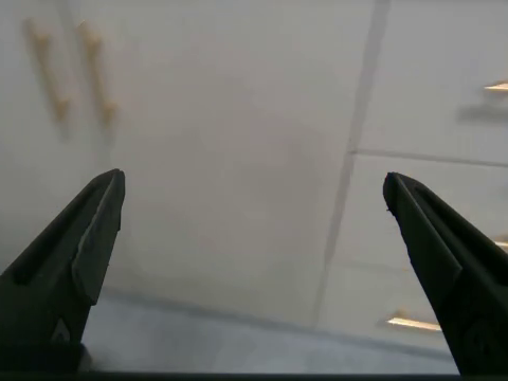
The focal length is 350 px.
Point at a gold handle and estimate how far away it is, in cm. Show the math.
Pixel: (92, 40)
Endpoints: (87, 24), (110, 121)
Size in pixels = √((110 − 87)² + (121 − 24)²) = 100 px
Actual size ≈ 12.6 cm
Depth = focal length × actual size ÷ size in pixels = 350 × 12.6 ÷ 100 = 44.1 cm
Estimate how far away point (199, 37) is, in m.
0.39
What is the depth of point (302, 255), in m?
0.56
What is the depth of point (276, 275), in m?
0.60
